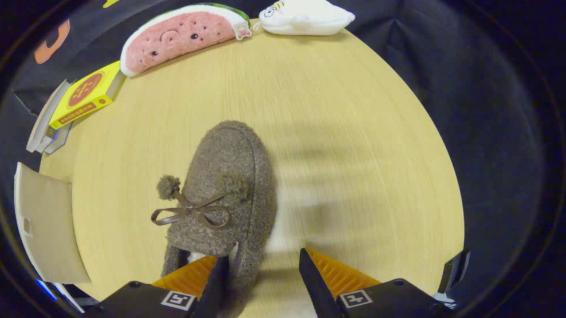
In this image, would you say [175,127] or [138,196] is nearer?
[138,196]

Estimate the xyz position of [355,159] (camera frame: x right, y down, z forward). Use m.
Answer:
(0.083, -0.001, 0.200)

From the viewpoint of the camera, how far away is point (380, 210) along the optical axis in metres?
0.173

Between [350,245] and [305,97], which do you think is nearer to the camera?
[350,245]

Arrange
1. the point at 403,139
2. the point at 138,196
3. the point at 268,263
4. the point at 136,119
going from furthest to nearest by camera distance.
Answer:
the point at 136,119 > the point at 403,139 > the point at 138,196 > the point at 268,263

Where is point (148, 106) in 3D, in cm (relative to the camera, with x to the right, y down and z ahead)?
(-23.7, -11.6, 25.3)

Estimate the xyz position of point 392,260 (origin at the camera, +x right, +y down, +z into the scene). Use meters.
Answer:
(0.123, 0.122, 0.143)

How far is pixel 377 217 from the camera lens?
16.9 centimetres

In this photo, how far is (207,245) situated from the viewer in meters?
0.114

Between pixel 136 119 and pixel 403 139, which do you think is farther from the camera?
pixel 136 119

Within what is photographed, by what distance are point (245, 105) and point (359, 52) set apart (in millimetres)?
276

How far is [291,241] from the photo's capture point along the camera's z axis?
0.160 m

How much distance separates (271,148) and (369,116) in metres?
0.142

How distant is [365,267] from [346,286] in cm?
9.5

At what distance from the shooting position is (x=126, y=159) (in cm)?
21.0

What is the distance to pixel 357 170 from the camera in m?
0.194

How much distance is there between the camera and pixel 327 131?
0.710 feet

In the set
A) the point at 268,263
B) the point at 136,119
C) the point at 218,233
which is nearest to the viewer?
the point at 218,233

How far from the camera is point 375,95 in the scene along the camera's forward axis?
0.797ft

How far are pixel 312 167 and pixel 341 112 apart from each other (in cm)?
9.7

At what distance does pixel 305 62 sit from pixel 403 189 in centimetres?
26.6

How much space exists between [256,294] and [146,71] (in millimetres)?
522

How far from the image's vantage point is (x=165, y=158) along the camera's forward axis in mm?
208
